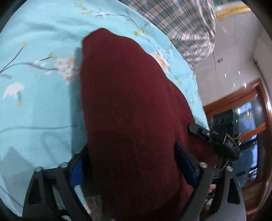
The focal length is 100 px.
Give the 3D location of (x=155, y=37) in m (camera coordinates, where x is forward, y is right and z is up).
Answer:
(0.284, 0.073, 0.264)

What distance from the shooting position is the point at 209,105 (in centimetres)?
153.5

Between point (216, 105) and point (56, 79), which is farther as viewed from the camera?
point (216, 105)

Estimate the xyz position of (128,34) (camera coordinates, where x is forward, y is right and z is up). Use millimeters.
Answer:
(203, -14, 196)

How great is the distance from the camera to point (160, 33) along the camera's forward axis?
29.8cm

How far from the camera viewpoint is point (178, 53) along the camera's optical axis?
0.432 m

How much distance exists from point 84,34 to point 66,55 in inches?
2.17

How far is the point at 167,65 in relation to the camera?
318 millimetres

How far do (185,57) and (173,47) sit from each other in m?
0.181

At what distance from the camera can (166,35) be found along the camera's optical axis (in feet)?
1.108

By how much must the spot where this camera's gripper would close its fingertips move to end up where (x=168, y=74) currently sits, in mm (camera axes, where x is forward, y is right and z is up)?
(170, 108, 161)

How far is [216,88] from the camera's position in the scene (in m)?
1.319

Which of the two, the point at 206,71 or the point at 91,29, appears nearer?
the point at 91,29

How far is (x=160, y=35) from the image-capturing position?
299 mm

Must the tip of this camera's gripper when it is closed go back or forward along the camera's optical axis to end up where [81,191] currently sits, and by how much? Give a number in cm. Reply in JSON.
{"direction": "back", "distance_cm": 5.1}

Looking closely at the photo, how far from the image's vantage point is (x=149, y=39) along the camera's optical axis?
0.881 ft

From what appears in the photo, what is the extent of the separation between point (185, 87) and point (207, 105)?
1.613 m

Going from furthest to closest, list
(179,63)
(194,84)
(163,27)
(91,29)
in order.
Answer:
(194,84) → (179,63) → (163,27) → (91,29)

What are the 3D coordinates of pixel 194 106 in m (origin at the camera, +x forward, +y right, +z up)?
(0.432, 0.283, 0.035)

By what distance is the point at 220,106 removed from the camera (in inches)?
54.04

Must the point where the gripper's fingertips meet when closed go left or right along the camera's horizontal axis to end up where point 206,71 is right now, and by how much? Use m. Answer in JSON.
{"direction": "right", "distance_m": 0.996}

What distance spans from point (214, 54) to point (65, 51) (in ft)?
4.553

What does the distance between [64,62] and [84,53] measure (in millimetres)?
30

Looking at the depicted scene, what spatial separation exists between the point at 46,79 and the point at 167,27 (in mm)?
453

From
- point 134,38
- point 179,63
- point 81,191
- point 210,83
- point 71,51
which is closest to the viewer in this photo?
point 81,191

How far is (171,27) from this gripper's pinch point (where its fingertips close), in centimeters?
46.4

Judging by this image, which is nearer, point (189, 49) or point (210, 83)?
point (189, 49)
